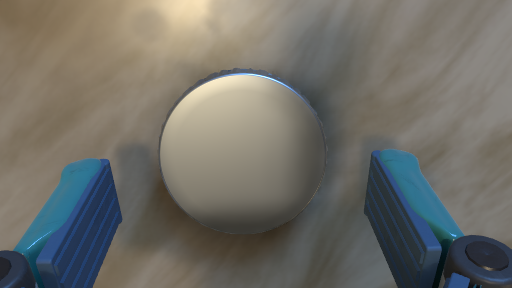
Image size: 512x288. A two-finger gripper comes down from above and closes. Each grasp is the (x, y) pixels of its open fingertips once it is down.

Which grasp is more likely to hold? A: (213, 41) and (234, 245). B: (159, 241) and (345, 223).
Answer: A

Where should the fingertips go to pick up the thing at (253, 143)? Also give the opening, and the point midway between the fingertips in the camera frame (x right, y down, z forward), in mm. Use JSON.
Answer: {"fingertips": [[135, 145], [350, 152]], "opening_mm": 83, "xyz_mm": [-5, 2, 164]}

